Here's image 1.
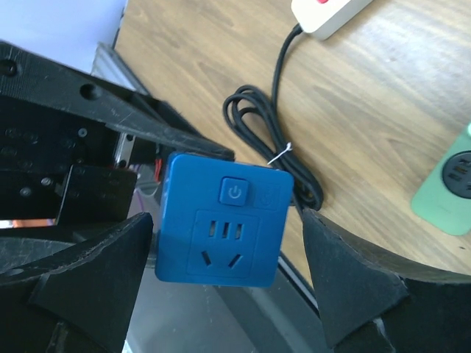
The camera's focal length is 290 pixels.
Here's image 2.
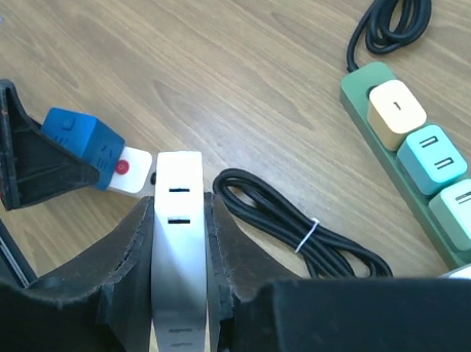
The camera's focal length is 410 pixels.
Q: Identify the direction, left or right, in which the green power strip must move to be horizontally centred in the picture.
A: left
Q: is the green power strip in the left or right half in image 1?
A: right
